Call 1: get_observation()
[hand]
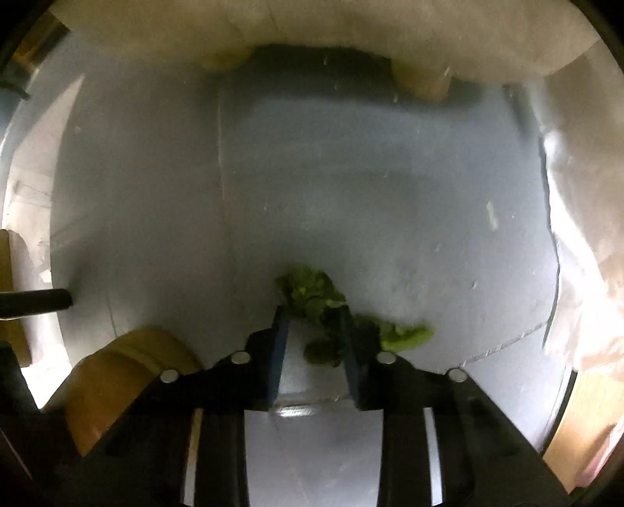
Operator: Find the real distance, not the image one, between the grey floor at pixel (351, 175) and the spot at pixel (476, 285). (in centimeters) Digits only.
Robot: 9.4
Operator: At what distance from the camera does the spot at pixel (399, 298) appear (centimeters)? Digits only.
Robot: 11.6
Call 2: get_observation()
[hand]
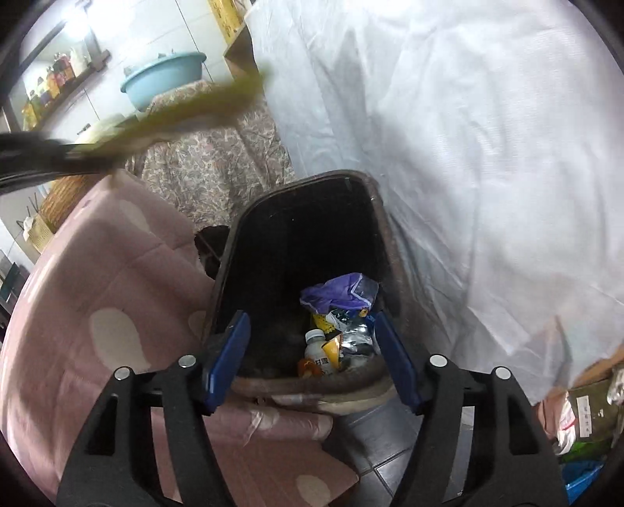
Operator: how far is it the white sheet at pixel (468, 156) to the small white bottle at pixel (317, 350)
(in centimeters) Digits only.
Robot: 40.1
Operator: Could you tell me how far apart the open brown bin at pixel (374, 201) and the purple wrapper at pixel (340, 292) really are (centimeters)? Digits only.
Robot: 19.4
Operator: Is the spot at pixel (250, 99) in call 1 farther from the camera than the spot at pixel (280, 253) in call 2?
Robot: No
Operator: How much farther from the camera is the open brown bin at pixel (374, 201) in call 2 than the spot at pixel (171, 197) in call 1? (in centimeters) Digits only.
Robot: 15.9
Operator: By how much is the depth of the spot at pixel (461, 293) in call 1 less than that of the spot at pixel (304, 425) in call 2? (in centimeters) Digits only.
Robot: 20.1
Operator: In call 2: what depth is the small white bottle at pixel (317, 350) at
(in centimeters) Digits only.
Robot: 42.5
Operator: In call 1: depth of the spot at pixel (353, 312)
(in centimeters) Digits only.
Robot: 11.6
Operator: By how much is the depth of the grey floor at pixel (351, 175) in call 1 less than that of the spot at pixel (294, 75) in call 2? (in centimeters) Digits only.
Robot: 21.5
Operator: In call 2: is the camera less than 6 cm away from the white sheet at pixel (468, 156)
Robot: No
